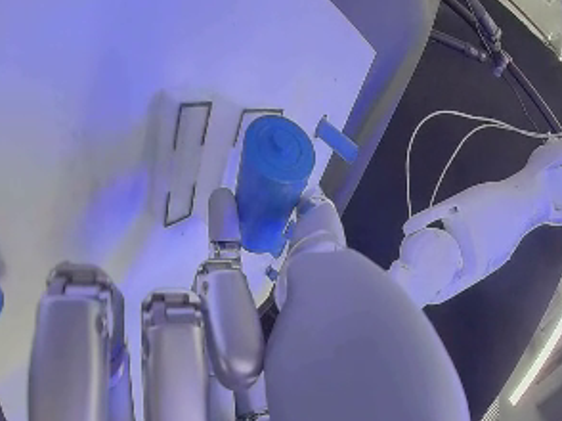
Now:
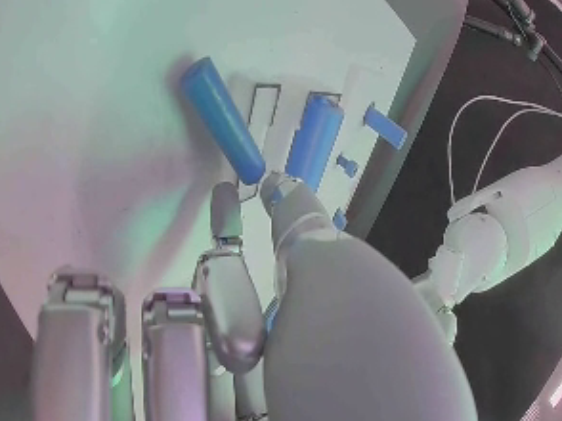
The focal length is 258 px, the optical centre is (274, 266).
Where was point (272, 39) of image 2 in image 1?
[209, 51]
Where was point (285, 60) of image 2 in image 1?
[225, 73]
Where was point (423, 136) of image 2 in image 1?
[381, 150]
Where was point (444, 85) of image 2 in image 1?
[405, 100]
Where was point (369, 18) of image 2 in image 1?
[324, 30]
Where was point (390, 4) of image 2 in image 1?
[349, 17]
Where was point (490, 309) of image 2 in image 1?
[446, 317]
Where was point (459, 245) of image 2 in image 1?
[413, 260]
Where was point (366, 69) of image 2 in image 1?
[319, 83]
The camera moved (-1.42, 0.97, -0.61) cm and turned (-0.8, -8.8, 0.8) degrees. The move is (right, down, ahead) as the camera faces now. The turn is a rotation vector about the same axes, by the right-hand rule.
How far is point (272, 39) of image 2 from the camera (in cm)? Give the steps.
Same point in image 1: (209, 51)
Lens distortion: too large to triangulate
Depth by eye ≈ 10.8 cm
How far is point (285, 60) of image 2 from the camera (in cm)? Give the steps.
Same point in image 1: (225, 73)
Lens distortion: too large to triangulate
Depth by eye ≈ 12.2 cm
